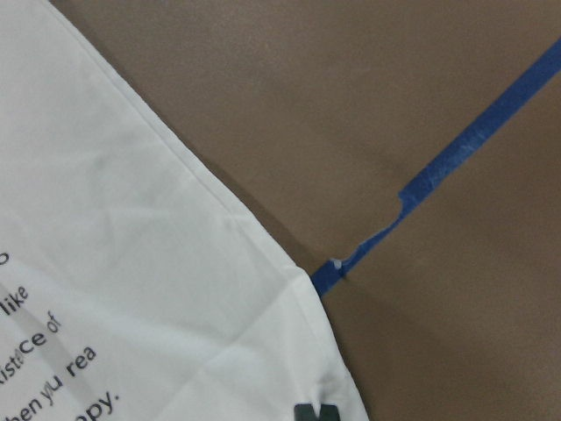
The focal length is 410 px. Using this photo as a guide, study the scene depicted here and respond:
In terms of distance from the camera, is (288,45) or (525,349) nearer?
(525,349)

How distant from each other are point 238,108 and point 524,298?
154 millimetres

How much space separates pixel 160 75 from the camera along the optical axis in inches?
8.11

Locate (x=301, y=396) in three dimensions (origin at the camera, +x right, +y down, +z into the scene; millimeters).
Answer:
(8, 79, 171)

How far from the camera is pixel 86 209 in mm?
204

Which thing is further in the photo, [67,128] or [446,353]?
[67,128]

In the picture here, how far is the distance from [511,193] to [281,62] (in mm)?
120

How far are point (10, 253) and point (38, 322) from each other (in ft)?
0.126

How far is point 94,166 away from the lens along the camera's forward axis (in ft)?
0.675

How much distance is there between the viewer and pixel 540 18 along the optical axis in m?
0.180

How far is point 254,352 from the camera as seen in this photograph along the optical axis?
0.184 metres

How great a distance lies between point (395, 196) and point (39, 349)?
0.188m

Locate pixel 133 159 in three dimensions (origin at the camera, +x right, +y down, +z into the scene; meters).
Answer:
(-0.074, -0.025, 0.203)

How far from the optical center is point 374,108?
0.188m

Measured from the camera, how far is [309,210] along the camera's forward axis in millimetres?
188

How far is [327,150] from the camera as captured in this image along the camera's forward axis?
0.622 ft

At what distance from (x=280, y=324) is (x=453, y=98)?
128mm

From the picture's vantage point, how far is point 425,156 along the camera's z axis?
0.182 m

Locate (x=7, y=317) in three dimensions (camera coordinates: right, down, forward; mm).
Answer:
(-138, 54, 204)

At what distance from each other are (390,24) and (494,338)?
14.8 cm
